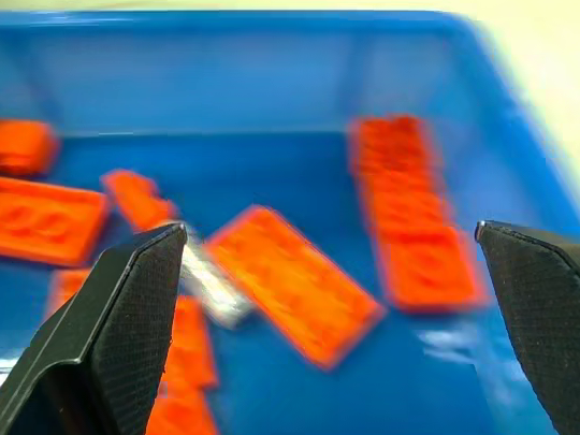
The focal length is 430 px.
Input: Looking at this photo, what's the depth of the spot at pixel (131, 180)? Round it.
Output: Approx. 18 centimeters
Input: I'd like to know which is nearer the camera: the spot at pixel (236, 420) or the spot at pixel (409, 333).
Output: The spot at pixel (236, 420)
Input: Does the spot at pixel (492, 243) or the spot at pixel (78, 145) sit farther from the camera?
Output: The spot at pixel (78, 145)
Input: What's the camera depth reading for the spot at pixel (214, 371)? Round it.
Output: Approx. 14 centimeters
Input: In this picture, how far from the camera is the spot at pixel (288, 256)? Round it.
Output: Approx. 17 centimeters
